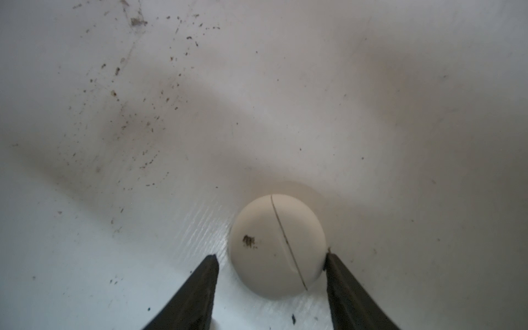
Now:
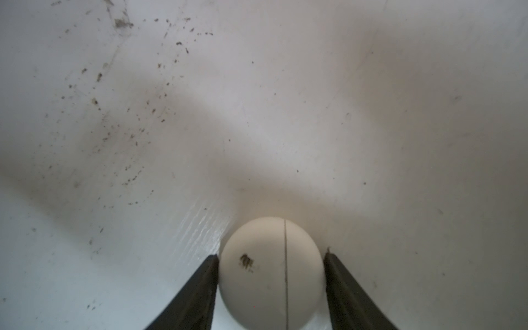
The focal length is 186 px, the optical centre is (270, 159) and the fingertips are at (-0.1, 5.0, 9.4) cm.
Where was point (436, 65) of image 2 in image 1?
[425, 48]
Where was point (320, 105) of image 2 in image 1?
[320, 88]
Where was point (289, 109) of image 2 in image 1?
[291, 93]
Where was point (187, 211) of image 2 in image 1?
[199, 190]
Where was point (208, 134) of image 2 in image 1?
[217, 119]
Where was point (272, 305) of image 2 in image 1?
[280, 269]
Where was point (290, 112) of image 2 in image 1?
[292, 95]
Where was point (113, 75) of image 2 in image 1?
[130, 69]
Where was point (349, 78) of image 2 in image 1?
[345, 62]
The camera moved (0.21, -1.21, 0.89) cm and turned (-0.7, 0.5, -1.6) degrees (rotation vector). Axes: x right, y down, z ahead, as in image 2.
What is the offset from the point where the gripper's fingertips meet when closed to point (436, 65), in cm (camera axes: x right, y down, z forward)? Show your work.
In image 1: (425, 48)
Lens distortion: small, but non-square pixels can throw off triangulation
Depth by eye: about 9.4 cm
Right of the camera: about 8.5 cm
Down from the camera: about -4.5 cm
Offset = (right, down, depth) - fingertips = (8.5, -4.5, 9.4) - (-0.1, 5.0, 9.4) = (8.6, -9.5, 0.0) cm
Between the fingers? no
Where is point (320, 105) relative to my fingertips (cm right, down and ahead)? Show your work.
In image 1: (320, 88)
Lens distortion: small, but non-square pixels can throw off triangulation
Depth by eye: about 9.8 cm
Right of the camera = (x - centre x) * depth / focal length = (320 - 270) * 9.8 / 186 = 2.6 cm
Down from the camera = (y - centre y) * depth / focal length = (105 - 159) * 9.8 / 186 = -2.8 cm
Offset = (right, down, depth) - fingertips = (2.6, -2.8, 9.8) - (-0.1, 5.0, 9.4) = (2.7, -7.8, 0.4) cm
Between the fingers? no
